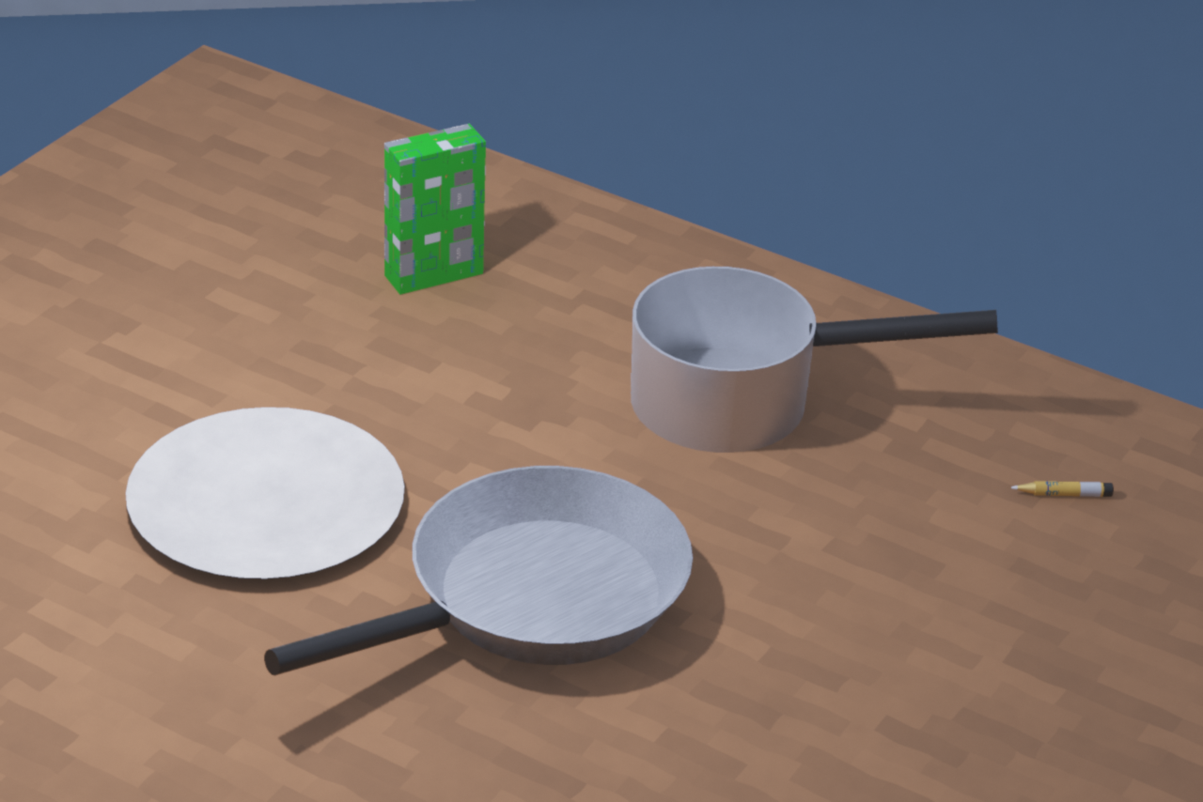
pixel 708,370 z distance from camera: 2.7 m.
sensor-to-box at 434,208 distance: 2.9 m.
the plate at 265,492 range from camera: 2.6 m.
